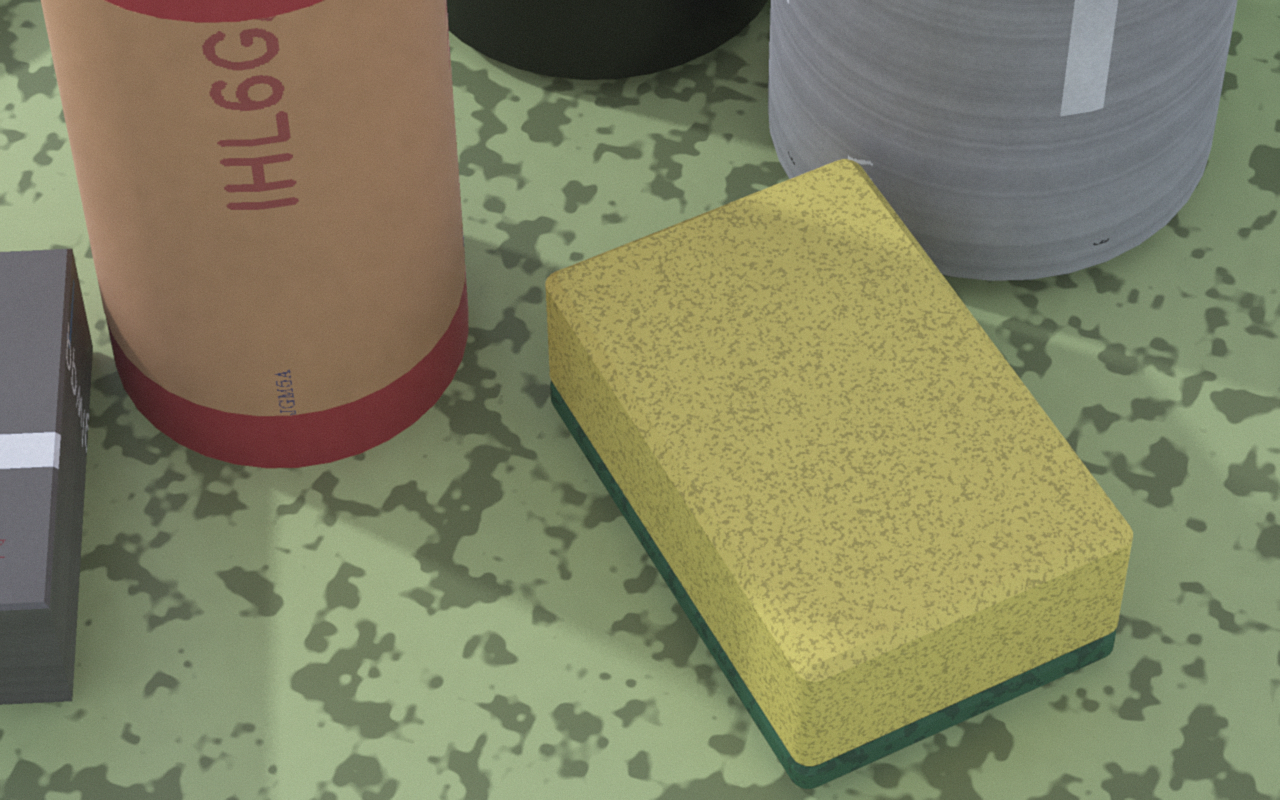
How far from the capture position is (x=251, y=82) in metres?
0.53

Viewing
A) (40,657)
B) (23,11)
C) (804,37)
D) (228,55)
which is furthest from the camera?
(23,11)

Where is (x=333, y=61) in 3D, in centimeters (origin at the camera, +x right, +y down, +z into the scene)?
(-4.7, -5.2, 53.5)

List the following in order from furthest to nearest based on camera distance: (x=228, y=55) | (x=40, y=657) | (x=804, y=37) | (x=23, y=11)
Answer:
(x=23, y=11)
(x=804, y=37)
(x=40, y=657)
(x=228, y=55)

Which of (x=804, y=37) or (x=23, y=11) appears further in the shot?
(x=23, y=11)

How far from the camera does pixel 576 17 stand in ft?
2.12

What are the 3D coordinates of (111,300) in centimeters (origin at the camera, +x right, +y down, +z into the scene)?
(-9.0, -1.7, 59.6)

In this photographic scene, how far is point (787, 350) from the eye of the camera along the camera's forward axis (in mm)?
579

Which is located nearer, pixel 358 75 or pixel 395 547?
pixel 358 75

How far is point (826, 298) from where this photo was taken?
0.59 metres

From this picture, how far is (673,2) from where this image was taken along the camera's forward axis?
0.65 meters

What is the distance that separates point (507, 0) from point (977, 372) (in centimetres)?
12.9

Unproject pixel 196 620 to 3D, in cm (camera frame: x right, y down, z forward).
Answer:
(-7.5, 3.7, 58.9)

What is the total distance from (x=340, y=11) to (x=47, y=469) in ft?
0.32

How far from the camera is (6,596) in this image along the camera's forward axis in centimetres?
55.7

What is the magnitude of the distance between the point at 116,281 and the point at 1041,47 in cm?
16.0

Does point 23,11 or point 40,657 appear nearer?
point 40,657

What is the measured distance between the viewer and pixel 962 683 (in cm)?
56.4

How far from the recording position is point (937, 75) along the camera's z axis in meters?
0.59

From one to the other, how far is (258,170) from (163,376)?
0.06 m

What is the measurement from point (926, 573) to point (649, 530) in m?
0.06

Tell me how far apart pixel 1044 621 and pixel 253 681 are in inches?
5.18

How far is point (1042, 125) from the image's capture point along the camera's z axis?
0.59 metres
